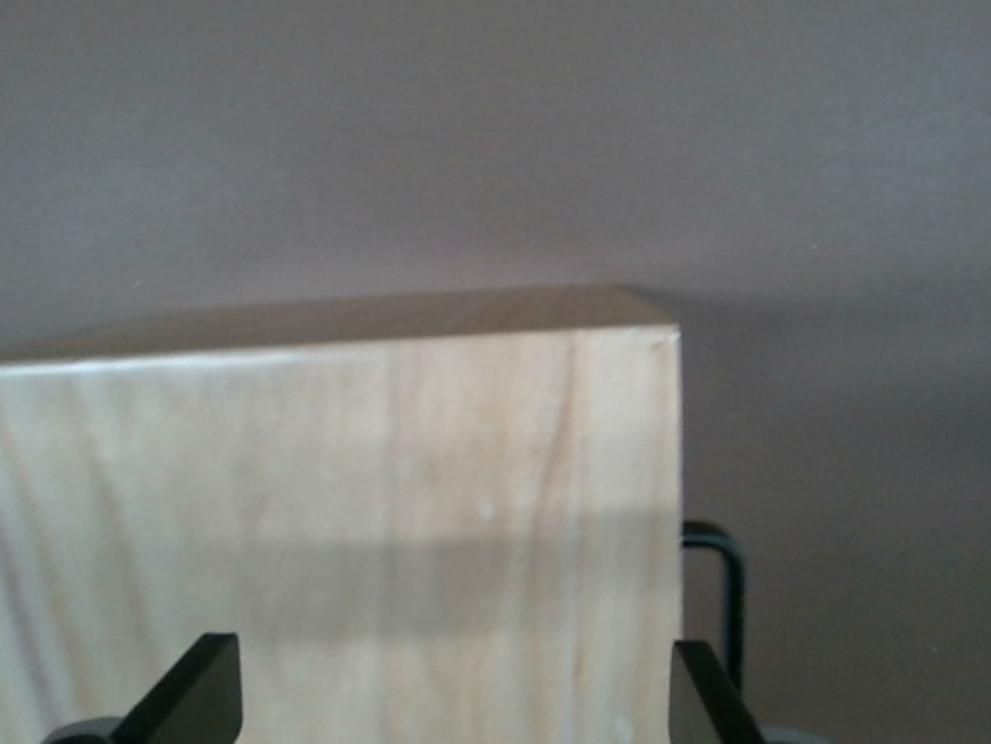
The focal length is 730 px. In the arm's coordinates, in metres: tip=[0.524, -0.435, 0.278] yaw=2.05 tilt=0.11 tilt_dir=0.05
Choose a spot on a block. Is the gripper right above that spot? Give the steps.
Block: at (414, 491)
Going straight down, the gripper lands at: (480, 553)
Offset right in the image ≈ -0.021 m
Offset up in the image ≈ 0.021 m
Image right, in the arm's axes = (cos(yaw), sin(yaw)) = (cos(2.05), sin(2.05)) = (-0.461, 0.887)
Image up, in the arm's axes = (-sin(yaw), cos(yaw)) = (-0.887, -0.461)
Move = offset right · image right + offset up · image up = -0.021 · (-0.461, 0.887) + 0.021 · (-0.887, -0.461) = (-0.009, -0.028) m
Target = tip + move = (0.524, -0.435) + (-0.009, -0.028) = (0.515, -0.463) m
Distance to move = √((-0.009)² + (-0.028)²) = 0.029 m
Lined up (within 0.02 m)? 0.029 ≥ 0.02, so no
